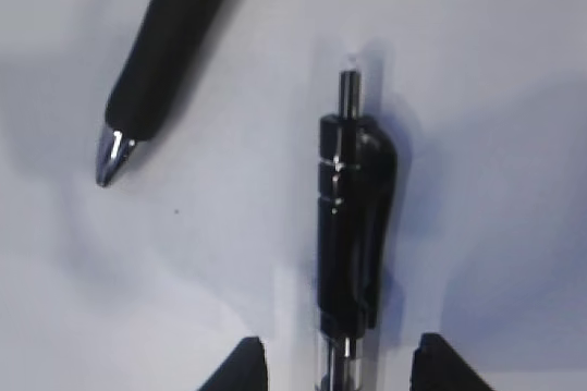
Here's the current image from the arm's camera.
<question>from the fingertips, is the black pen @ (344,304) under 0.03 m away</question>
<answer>Yes</answer>
